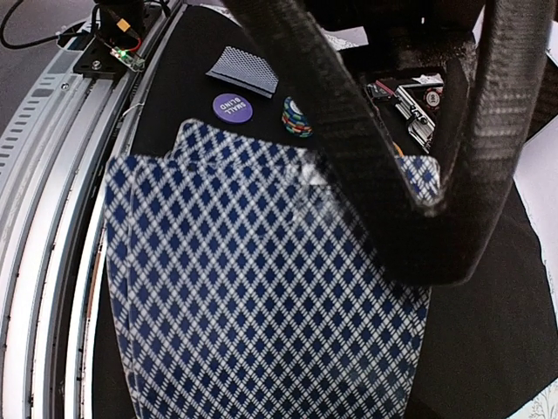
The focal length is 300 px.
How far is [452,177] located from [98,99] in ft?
1.16

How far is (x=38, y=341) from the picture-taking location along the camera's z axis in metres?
0.16

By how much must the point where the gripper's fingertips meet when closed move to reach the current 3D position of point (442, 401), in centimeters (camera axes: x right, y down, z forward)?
(17.0, 15.2, 14.2)

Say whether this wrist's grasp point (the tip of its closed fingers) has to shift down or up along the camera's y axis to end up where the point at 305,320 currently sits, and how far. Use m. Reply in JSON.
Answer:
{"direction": "up", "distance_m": 0.030}

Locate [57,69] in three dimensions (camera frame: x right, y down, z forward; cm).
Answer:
(-28.7, -17.7, 27.7)

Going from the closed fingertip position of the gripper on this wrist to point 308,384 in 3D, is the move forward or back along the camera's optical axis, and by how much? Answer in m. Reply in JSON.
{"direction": "back", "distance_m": 0.040}

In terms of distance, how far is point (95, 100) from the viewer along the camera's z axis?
0.907ft

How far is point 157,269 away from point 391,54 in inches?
4.45

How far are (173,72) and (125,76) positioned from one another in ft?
0.22

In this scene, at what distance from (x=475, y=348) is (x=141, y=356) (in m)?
0.38

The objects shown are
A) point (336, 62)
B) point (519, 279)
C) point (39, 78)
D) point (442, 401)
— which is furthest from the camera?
point (519, 279)

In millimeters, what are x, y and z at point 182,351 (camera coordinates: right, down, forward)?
(-17, 25, 46)

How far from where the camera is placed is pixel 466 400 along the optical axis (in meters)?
0.24

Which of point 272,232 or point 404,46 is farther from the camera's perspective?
point 404,46

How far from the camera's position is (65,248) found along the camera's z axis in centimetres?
20.5

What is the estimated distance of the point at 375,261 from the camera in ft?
0.19

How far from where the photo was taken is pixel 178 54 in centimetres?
32.2

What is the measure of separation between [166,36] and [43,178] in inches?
10.98

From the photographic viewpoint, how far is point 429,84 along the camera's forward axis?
458mm

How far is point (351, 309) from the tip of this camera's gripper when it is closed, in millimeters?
50

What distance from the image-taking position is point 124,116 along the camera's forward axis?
30.1 cm

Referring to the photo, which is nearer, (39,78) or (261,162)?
(261,162)

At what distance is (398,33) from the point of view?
0.10 m

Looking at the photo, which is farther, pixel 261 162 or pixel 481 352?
pixel 481 352

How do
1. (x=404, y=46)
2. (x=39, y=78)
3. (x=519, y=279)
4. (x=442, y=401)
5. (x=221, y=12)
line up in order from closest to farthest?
(x=404, y=46) < (x=442, y=401) < (x=39, y=78) < (x=519, y=279) < (x=221, y=12)

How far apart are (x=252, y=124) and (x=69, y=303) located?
260 mm

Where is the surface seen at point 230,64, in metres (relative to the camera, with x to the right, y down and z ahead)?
(-0.066, -0.188, 0.356)
